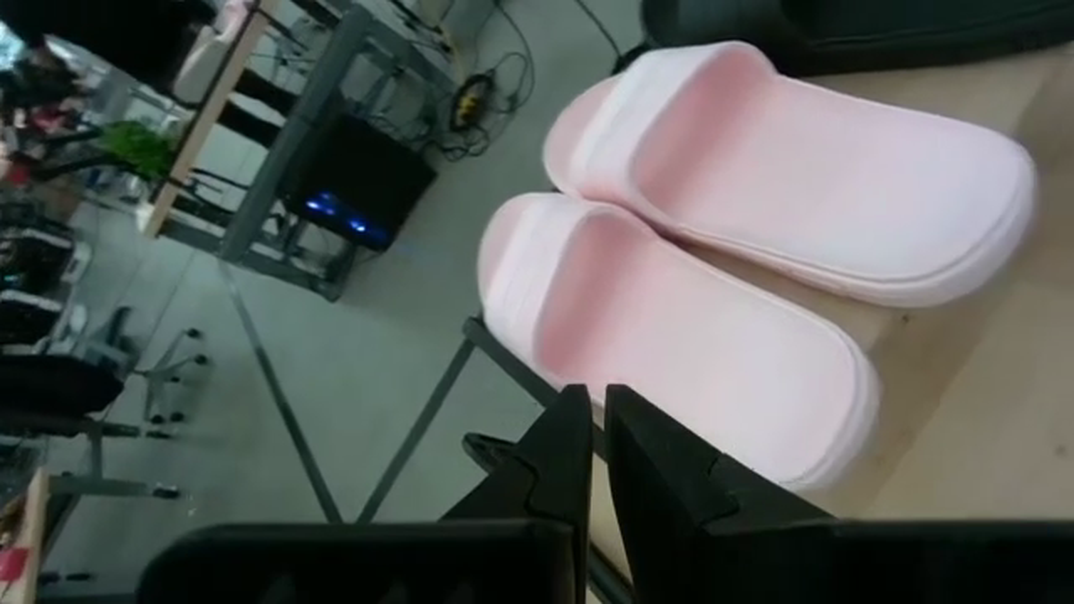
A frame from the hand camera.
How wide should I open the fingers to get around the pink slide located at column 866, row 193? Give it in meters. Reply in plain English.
Edge to edge, the pink slide located at column 866, row 193 spans 0.087 meters.

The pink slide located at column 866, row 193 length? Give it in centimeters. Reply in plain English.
The longest measurement of the pink slide located at column 866, row 193 is around 23.2 centimeters.

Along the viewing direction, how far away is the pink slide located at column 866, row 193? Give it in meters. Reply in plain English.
The pink slide located at column 866, row 193 lies at roughly 0.219 meters from the camera.

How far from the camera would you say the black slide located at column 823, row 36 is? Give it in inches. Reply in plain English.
The black slide located at column 823, row 36 sits 10.2 inches from the camera.

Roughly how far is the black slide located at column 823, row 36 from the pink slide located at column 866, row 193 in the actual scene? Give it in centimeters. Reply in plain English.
Measured in 3D, the distance from the black slide located at column 823, row 36 to the pink slide located at column 866, row 193 is 9.3 centimeters.

